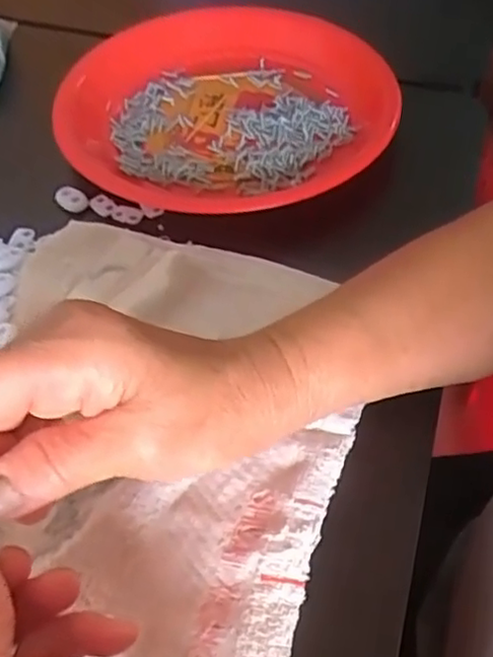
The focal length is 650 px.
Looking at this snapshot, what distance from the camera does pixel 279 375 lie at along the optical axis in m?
0.26

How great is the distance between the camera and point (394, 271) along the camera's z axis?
1.018 feet

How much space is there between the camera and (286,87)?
0.51 m

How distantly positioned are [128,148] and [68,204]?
61mm

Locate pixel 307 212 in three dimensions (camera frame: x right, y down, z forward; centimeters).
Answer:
(4.1, -7.1, 40.8)

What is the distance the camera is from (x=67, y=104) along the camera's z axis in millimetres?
447

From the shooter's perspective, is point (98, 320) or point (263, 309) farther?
point (263, 309)

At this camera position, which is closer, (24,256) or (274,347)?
(274,347)

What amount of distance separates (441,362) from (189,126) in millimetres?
280

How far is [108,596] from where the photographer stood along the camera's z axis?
287 millimetres

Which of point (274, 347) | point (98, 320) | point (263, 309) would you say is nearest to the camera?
point (98, 320)

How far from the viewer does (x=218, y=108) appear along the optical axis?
50.0 centimetres

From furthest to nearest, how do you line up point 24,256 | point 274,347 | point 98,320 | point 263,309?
point 24,256
point 263,309
point 274,347
point 98,320

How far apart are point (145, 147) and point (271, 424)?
0.929 feet

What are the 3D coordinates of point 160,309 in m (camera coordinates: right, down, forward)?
(-0.043, -0.009, 0.375)

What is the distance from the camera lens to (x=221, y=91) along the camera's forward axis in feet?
1.68

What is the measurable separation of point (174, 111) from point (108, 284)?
0.17 m

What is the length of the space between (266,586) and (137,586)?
0.182ft

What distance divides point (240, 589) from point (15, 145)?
38.7 centimetres

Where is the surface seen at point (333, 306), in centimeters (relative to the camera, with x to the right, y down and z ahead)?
(4.0, -0.9, 29.1)

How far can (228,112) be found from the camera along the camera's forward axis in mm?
494

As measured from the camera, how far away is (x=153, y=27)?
53.1cm
